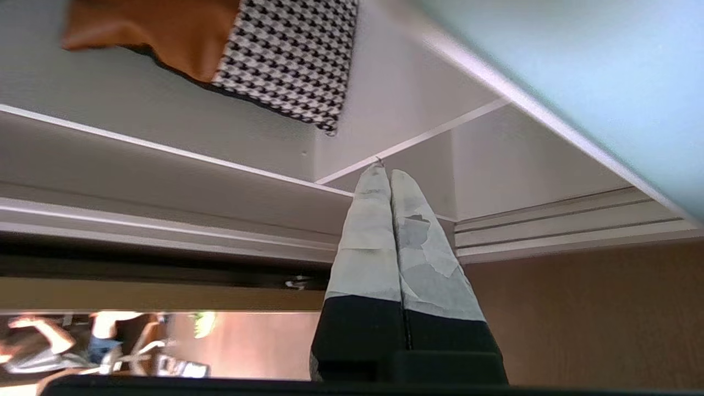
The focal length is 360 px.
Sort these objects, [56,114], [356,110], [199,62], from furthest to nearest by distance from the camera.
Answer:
[356,110], [199,62], [56,114]

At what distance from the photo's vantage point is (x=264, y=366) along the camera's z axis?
5.540 feet

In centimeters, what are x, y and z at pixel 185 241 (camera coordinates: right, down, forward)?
(-25.7, 6.0, 54.3)

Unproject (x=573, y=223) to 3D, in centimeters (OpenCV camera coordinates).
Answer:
(45.0, 4.3, 72.0)

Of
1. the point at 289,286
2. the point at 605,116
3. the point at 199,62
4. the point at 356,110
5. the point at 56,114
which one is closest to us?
the point at 605,116

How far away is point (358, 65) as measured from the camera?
59.4cm

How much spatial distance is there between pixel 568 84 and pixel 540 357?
0.75 meters

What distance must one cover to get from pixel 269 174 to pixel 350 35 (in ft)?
0.88

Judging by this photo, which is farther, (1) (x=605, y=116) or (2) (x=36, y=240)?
(2) (x=36, y=240)

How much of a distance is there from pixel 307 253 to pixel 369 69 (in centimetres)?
34.0

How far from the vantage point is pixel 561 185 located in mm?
749

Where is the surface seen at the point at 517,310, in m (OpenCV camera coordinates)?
(0.390, 0.257, 0.842)

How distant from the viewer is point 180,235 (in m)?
0.54

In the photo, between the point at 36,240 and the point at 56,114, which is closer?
the point at 56,114

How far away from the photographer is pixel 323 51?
21.78 inches

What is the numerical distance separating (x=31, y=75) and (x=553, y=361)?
3.298 feet

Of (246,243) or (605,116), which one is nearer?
(605,116)

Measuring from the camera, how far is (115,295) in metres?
0.56

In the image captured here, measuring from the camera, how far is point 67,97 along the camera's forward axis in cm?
42.2

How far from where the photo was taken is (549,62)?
203 mm

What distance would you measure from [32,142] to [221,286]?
39.0 cm

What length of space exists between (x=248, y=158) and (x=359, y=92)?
8.31 inches

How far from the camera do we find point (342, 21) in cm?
57.4
